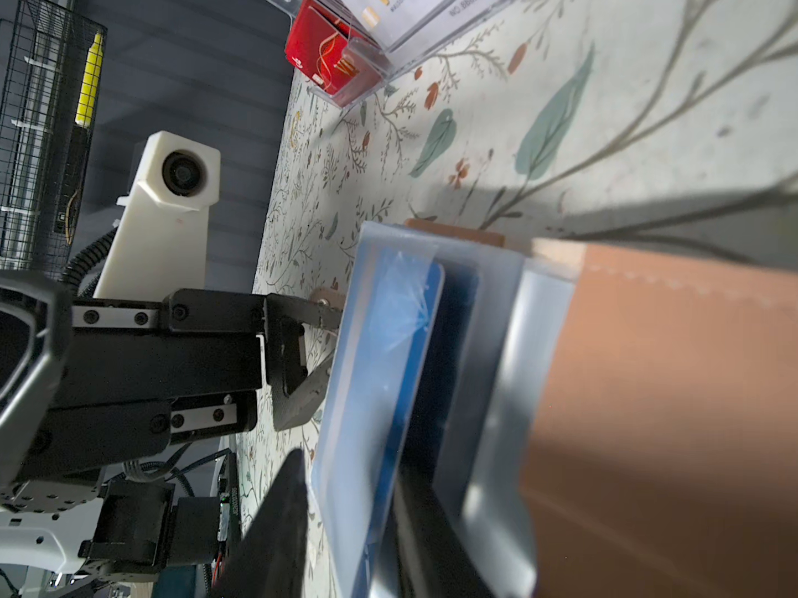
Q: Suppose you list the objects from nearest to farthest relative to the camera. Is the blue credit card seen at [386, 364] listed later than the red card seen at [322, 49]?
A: No
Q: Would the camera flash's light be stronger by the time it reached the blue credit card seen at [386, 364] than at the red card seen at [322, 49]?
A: Yes
